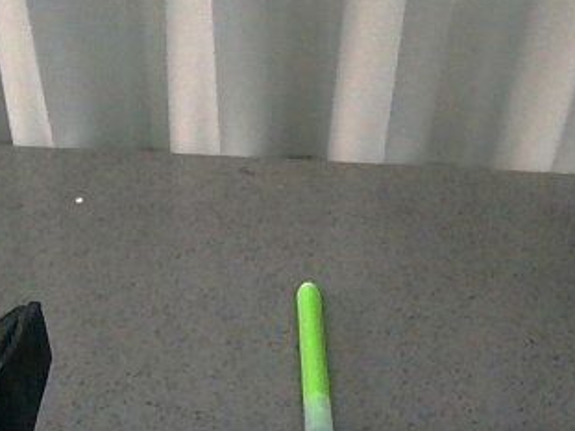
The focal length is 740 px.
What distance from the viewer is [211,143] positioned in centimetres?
66.9

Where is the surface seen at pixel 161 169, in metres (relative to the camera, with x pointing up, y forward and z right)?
(0.042, 0.663, -0.114)

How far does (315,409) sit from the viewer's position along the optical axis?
0.420 metres

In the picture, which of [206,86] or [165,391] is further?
[206,86]

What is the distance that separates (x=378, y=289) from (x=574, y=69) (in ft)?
0.870

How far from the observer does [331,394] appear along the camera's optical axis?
445 mm

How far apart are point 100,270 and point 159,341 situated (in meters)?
0.088

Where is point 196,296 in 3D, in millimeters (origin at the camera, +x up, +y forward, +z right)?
(-56, 515, -63)

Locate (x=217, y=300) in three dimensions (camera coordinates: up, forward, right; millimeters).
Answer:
(-58, 512, -49)

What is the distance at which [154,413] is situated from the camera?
427 millimetres

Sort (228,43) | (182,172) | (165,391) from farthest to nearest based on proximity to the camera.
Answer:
(182,172)
(228,43)
(165,391)

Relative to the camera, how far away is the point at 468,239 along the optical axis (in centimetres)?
59.3

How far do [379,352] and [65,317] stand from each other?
0.208 meters

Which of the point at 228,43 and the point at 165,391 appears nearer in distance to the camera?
the point at 165,391

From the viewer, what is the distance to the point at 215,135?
66.1 centimetres

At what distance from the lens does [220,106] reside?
25.11 inches

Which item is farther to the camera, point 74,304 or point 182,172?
point 182,172

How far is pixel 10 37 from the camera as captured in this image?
2.006 ft

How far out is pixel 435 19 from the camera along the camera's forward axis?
610 millimetres

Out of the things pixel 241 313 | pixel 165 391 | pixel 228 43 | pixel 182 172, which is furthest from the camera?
pixel 182 172

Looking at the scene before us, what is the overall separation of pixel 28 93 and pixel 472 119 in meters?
0.410

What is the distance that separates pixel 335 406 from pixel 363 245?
16.7cm

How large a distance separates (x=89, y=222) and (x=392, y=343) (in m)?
0.259
